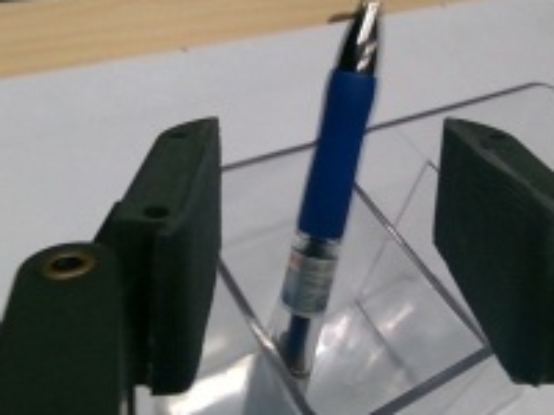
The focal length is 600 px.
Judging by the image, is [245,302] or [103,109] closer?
[245,302]

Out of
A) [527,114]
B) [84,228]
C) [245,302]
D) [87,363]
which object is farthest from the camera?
[84,228]

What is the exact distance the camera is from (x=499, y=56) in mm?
387

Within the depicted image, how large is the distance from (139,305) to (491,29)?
39.7cm

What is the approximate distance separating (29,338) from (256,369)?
0.186 ft

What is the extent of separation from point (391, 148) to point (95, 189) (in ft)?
0.449

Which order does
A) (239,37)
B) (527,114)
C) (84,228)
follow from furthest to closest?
(239,37) → (84,228) → (527,114)

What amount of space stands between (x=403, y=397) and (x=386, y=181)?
0.079 m

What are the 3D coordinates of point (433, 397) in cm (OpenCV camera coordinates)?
(2.9, 3.5, 11.3)

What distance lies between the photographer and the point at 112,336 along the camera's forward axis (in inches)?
2.46

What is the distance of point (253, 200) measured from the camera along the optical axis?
0.472 feet

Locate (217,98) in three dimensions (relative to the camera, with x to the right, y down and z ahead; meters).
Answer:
(-0.030, -0.056, 0.305)

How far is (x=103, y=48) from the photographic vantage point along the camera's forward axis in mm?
344

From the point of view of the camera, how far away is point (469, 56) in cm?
37.9

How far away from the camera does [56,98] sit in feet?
0.928

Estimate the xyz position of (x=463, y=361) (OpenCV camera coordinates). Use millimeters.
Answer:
(33, 27, 108)

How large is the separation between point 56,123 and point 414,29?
237mm

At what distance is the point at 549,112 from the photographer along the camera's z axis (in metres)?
0.183

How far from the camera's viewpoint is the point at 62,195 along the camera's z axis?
0.810ft

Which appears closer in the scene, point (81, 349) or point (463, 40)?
point (81, 349)

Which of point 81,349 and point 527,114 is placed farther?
point 527,114

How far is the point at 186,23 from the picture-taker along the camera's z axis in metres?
0.378

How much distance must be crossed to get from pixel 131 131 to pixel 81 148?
0.96 inches
